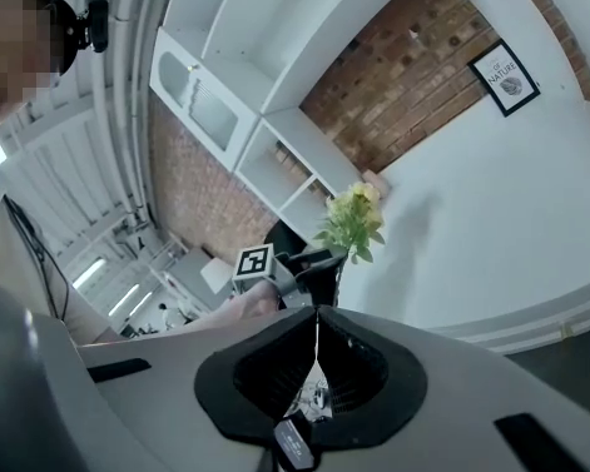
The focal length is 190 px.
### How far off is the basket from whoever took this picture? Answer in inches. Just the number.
Can't see any basket.

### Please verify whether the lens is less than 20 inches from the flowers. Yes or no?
Yes.

